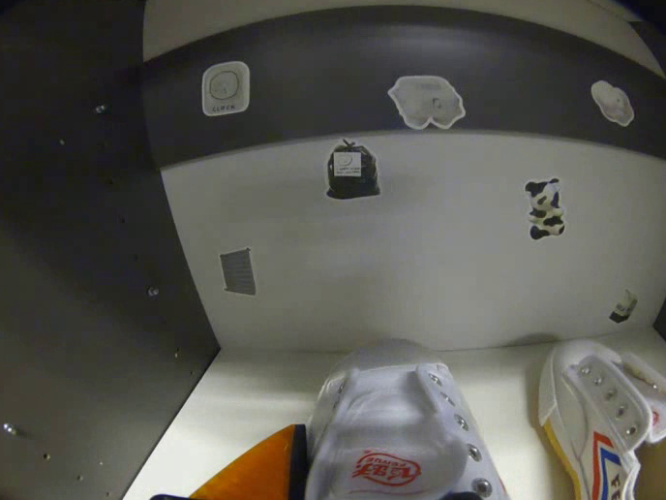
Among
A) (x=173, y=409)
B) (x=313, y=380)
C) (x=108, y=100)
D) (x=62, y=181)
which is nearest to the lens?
(x=62, y=181)

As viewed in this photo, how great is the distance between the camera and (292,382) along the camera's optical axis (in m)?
0.245

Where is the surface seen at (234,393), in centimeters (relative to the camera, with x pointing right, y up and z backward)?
(-8.5, -14.1, -23.2)

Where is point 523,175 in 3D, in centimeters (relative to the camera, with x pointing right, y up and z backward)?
(13.3, 6.2, -18.2)

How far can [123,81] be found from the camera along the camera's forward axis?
156 mm

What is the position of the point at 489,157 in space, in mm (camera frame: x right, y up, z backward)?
(105, 72, -181)

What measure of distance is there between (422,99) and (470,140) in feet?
0.141

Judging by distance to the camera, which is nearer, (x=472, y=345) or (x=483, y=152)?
(x=483, y=152)

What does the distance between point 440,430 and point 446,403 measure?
22mm

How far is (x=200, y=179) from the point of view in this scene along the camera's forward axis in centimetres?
20.9

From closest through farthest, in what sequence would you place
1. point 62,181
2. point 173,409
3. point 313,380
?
point 62,181 < point 173,409 < point 313,380

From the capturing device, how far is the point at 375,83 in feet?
0.559

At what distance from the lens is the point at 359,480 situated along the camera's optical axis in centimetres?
7.3

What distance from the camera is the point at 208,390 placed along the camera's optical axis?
23.5 centimetres

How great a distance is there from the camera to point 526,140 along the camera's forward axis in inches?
6.73

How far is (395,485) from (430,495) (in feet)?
0.041

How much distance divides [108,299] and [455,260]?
239mm

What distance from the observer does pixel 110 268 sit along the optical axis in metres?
0.159

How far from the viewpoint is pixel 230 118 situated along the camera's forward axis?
7.39 inches

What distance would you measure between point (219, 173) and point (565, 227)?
0.868 ft

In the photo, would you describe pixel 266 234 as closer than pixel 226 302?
Yes

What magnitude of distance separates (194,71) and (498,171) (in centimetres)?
22.6
